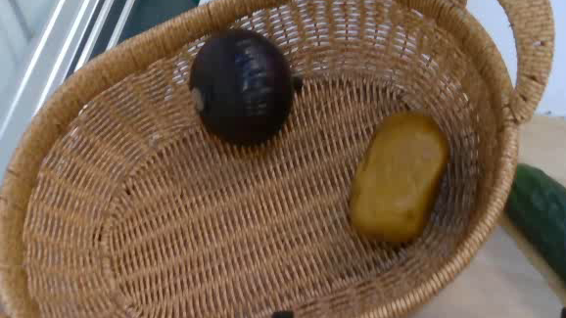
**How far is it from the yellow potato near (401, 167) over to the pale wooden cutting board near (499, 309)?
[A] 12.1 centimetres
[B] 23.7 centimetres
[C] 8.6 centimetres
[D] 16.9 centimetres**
[A]

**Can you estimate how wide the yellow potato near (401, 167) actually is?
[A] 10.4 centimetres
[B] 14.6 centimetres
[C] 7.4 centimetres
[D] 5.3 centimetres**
[D]

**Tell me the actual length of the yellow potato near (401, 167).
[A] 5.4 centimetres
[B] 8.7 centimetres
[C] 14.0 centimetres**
[B]

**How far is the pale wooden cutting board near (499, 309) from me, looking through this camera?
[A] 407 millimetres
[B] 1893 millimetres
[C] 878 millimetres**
[A]

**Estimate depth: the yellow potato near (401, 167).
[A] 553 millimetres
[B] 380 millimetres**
[B]

